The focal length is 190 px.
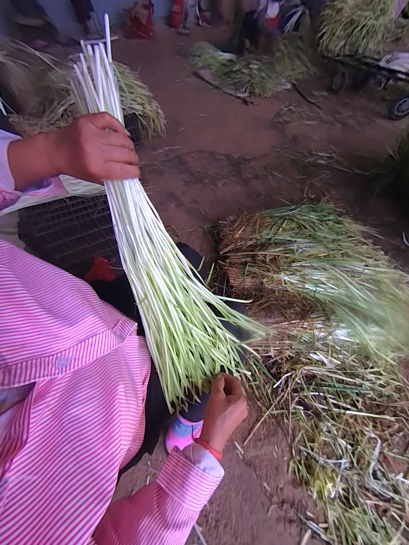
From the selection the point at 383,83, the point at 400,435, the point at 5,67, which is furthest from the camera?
the point at 383,83

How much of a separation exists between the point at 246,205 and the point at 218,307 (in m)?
0.872

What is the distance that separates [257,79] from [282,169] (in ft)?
4.270

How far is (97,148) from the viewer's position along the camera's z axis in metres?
0.254

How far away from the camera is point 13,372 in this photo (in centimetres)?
17.4

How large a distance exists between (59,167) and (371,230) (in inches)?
47.06

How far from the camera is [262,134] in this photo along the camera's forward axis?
1460 mm

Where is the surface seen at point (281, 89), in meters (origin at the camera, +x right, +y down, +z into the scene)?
(0.742, -1.770, 1.866)

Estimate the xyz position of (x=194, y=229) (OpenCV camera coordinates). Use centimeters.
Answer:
(-5.3, -22.9, 101.8)

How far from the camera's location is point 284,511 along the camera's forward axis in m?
0.489

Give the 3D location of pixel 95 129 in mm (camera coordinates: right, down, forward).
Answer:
(-141, -186, 250)

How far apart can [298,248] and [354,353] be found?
0.397m

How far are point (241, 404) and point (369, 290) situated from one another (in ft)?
2.050

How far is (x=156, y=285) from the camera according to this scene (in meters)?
0.351

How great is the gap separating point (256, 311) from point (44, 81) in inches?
59.40

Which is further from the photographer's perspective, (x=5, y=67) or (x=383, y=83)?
(x=383, y=83)

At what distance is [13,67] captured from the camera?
930 millimetres

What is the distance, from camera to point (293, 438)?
0.569m

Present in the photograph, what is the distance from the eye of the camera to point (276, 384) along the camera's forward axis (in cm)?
62.9

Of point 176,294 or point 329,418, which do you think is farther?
point 329,418

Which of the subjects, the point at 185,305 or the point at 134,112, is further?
the point at 134,112

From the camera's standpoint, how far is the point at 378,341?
63.7 centimetres

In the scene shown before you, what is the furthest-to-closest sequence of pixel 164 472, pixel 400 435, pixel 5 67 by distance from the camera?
pixel 5 67 > pixel 400 435 > pixel 164 472
